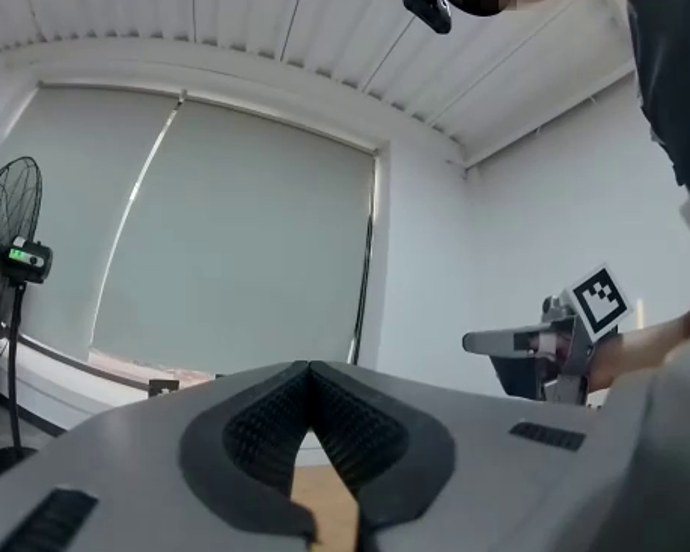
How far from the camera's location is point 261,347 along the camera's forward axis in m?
1.323

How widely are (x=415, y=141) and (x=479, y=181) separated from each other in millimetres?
792

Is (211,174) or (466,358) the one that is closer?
(211,174)

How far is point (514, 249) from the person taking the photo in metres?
1.699

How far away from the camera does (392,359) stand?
1484mm

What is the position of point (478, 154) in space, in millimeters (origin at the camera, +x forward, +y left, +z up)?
(1908, -1322, 1118)

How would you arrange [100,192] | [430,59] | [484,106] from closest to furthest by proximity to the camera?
[100,192], [430,59], [484,106]

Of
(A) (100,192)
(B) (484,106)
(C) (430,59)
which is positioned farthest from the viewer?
(B) (484,106)

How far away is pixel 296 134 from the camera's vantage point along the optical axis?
5.103ft

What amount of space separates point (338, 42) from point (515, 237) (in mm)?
2003

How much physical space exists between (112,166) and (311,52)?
164.4 centimetres

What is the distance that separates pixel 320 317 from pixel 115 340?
1.297 metres

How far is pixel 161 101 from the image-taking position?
3.540 ft

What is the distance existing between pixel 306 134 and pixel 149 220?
1.332 meters

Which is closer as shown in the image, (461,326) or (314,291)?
(314,291)

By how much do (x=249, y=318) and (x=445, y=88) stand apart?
7.369 feet

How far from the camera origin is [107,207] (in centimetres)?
91.5

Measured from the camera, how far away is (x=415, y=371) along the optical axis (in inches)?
61.55

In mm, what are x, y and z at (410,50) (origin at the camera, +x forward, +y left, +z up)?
(1150, -533, 1534)

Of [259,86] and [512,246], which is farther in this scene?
[512,246]

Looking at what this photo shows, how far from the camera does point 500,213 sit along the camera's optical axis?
182.7cm

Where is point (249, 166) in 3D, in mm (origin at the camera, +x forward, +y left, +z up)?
(1371, 651, 761)

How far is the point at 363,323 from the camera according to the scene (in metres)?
1.647
